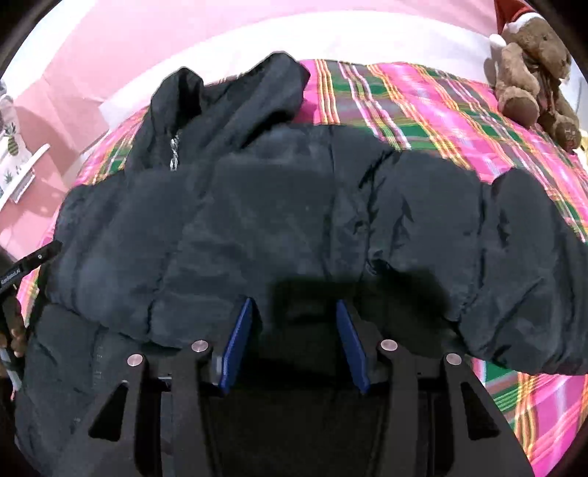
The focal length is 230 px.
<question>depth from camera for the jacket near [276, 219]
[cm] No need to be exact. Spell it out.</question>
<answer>thirteen centimetres</answer>
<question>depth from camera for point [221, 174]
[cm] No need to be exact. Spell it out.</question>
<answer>sixteen centimetres</answer>
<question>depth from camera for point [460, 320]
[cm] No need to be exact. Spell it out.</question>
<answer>nine centimetres</answer>
